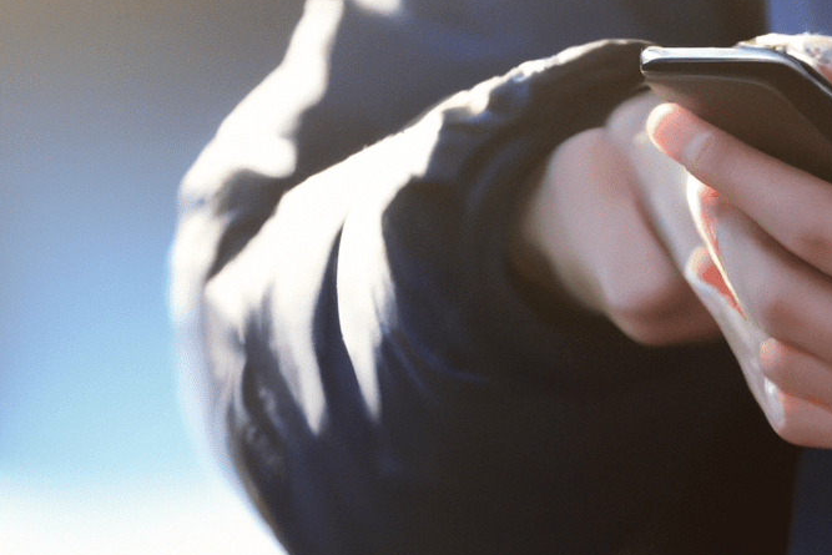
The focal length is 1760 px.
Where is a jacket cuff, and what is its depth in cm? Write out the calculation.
Position in the image: (483, 216)
Edge pixels: (503, 374), (517, 67)
Apparent span = sqrt((517 - 503)^2 + (374 - 67)^2) = 307 px
Physical span: about 10.4 cm
Distance from the camera = focal length * physical span / apparent span = 1760 * 10.4 / 307 = 59.6 cm
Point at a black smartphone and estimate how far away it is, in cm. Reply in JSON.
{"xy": [808, 131], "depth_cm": 46.9}
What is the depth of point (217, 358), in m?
0.693
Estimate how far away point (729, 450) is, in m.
0.669
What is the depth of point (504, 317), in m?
0.591
